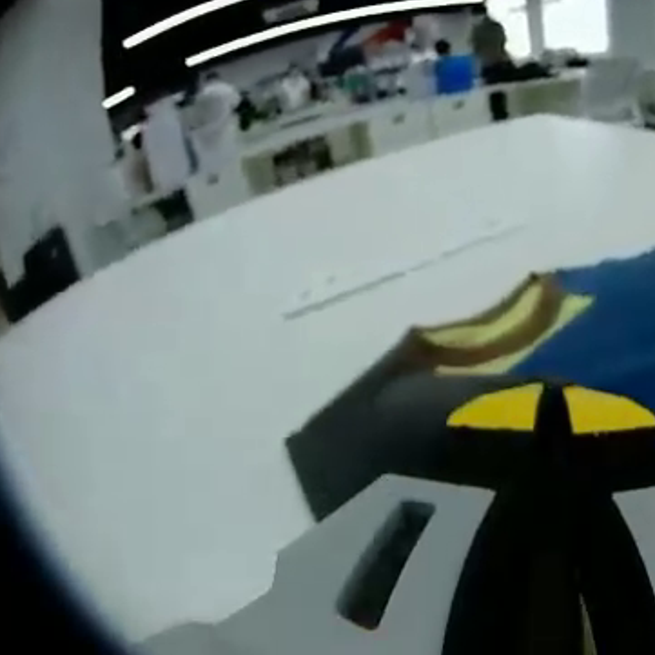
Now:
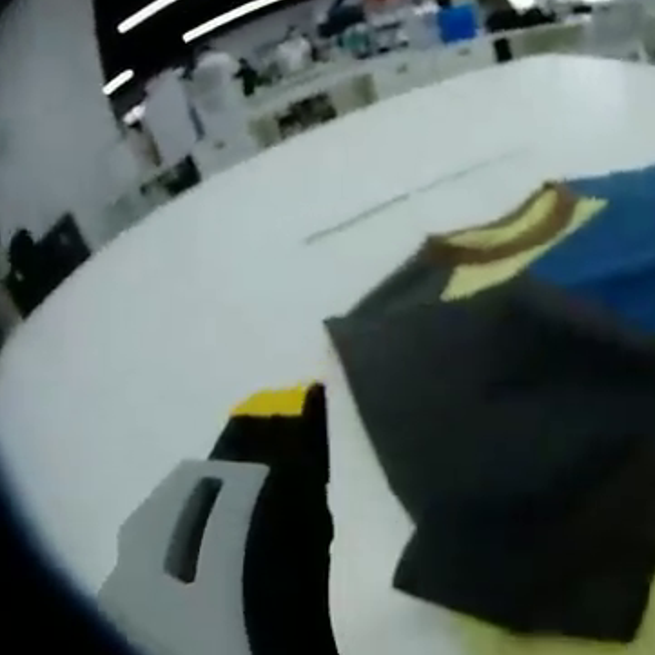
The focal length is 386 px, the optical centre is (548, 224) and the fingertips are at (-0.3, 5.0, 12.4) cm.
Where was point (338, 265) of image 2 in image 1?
[315, 351]
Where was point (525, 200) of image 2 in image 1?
[510, 294]
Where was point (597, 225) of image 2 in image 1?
[584, 325]
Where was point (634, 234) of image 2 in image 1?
[623, 334]
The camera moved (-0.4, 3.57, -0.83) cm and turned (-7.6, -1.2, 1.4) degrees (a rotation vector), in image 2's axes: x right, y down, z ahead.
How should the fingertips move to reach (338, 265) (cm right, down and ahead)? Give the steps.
In image 1: (315, 351)
Lens distortion: too large to triangulate
Depth ≈ 29.0 cm
Right of the camera ≈ -17.7 cm
Down from the camera ≈ 3.5 cm
Offset = (right, down, depth) - fingertips = (-17.7, 3.5, 29.0) - (-0.3, 5.0, 12.4) = (-17.4, -1.5, 16.6) cm
Between the fingers? no
